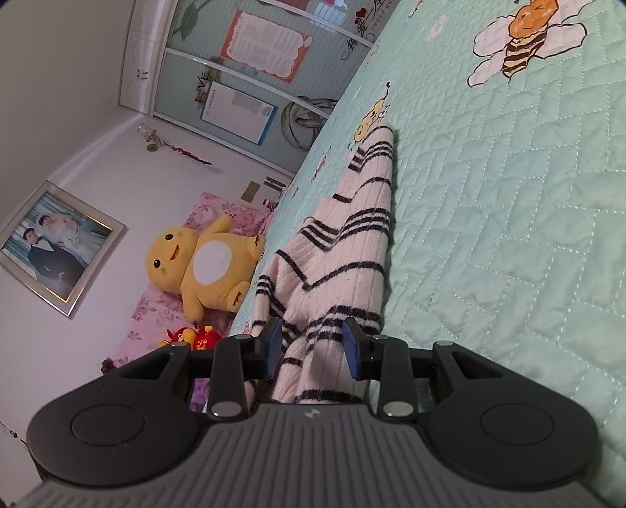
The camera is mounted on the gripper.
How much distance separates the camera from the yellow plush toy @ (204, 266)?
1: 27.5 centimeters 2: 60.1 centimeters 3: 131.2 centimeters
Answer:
3: 131.2 centimeters
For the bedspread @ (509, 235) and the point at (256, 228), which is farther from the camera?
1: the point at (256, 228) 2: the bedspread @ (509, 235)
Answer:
1: the point at (256, 228)
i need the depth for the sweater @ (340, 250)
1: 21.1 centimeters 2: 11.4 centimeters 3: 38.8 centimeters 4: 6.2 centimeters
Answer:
1: 21.1 centimeters
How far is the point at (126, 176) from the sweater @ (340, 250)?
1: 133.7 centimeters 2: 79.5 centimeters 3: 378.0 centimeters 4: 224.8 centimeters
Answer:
4: 224.8 centimeters
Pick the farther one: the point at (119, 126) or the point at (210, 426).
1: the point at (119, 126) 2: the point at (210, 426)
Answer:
1: the point at (119, 126)
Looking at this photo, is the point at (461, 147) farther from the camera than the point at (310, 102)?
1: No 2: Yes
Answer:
1: No
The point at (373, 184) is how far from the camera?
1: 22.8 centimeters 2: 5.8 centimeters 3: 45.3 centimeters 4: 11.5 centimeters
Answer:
1: 22.8 centimeters
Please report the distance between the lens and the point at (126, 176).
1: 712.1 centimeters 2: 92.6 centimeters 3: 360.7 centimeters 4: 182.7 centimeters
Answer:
4: 182.7 centimeters
